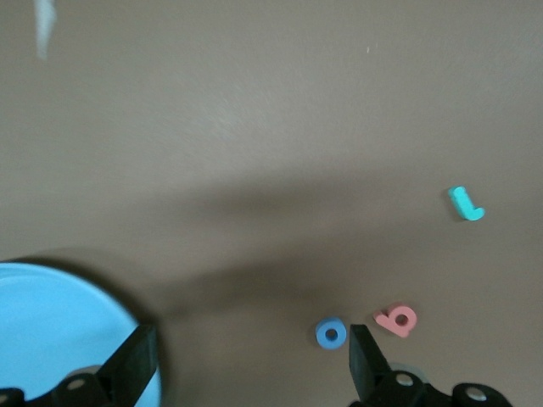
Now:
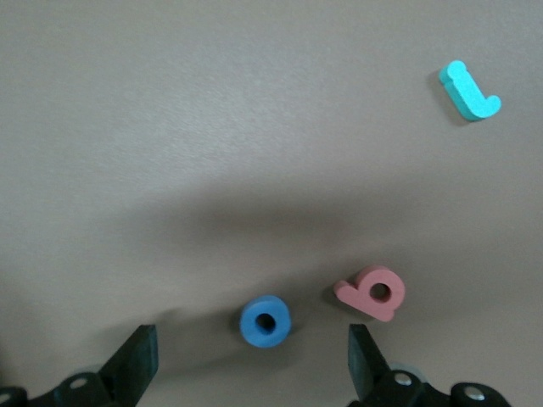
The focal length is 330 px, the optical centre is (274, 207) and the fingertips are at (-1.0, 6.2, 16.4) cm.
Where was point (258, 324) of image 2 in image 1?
[327, 335]
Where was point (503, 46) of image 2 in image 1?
[489, 178]
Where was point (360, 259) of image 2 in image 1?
[390, 298]
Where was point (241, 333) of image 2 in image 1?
[316, 339]
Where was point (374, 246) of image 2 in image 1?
[399, 291]
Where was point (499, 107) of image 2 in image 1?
[482, 215]
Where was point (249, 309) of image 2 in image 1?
[323, 326]
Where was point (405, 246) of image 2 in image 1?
[419, 292]
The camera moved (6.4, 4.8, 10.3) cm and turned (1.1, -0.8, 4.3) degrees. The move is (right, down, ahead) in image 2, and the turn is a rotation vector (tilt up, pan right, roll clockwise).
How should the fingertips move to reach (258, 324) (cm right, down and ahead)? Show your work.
Match in image 1: (327, 335)
Lens distortion: small
Corrected for the turn = (327, 335) rotated by (-1.1, 0.8, -4.3) degrees = (342, 338)
Disparity in x = 342 - 258 = 84 px
Pixels from centre = 342 - 274 = 68 px
Depth = (focal length * move right - pixels from centre * move ahead) / disparity = (330 * 6.4 - 68 * 10.3) / 84 = (2112 - 700.4) / 84 = 1411.6 / 84 = 16.8 cm
Right of the camera = (x - centre x) * depth / focal length = (258 - 274) * 16.8 / 330 = -0.8 cm
Down from the camera = (y - centre y) * depth / focal length = (324 - 207) * 16.8 / 330 = 6.0 cm
From the fingertips = (right, down, depth) - fingertips = (-0.8, 6.0, 16.8) - (-1.0, 6.2, 16.4) = (0.2, -0.2, 0.4) cm
Would closing now pinch that exact spot? yes
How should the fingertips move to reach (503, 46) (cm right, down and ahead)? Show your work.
Match in image 1: (489, 178)
Lens distortion: small
Corrected for the turn = (489, 178) rotated by (-1.1, 0.8, -4.3) degrees = (493, 168)
Disparity in y = 168 - 46 = 122 px
Pixels from centre = 168 - 207 = -39 px
Depth = (focal length * move down - pixels from centre * move ahead) / disparity = (330 * 4.8 - (-39) * 10.3) / 122 = (1584 - (-401.7)) / 122 = 1985.7 / 122 = 16.3 cm
Right of the camera ≈ 11.5 cm
Down from the camera ≈ -8.0 cm
From the fingertips = (right, down, depth) - fingertips = (11.5, -8.0, 16.3) - (-1.0, 6.2, 16.4) = (12.5, -14.2, -0.1) cm
Would closing now pinch that exact spot? no
